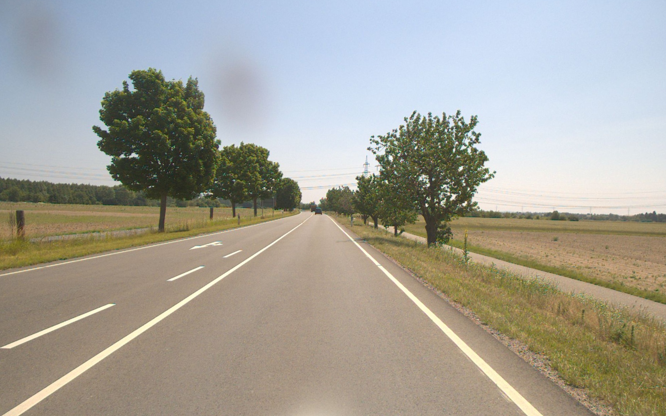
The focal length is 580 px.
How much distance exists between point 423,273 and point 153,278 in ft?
19.9

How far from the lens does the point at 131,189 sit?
124 feet

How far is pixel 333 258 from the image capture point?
17.7 m

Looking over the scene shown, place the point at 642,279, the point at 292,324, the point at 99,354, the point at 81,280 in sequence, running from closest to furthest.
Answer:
the point at 99,354
the point at 292,324
the point at 81,280
the point at 642,279

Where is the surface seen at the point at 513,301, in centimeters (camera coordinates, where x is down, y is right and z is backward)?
(157, 320, -1015)

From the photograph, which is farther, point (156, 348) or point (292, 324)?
point (292, 324)

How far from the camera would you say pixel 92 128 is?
35.0m

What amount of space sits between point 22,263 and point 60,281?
3857 mm

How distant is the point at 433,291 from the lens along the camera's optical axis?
35.6 ft

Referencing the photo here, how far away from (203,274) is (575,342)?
8.71m

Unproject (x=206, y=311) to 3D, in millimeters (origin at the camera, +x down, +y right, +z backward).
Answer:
(1474, -1890, -8596)

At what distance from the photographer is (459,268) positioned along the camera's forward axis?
16.5 m

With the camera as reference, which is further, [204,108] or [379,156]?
[204,108]

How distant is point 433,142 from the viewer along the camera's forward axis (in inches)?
1179

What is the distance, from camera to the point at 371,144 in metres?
29.3

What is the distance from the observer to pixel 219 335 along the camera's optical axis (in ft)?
23.0

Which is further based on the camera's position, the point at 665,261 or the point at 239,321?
the point at 665,261

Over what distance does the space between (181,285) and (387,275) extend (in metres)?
4.72

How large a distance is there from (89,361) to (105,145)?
105ft

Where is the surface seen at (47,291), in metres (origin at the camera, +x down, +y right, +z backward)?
(1.43, -5.11, -10.39)

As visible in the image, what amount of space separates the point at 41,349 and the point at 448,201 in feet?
77.0

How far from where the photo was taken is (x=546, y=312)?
9333 mm

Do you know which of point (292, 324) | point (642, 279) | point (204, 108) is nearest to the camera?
point (292, 324)
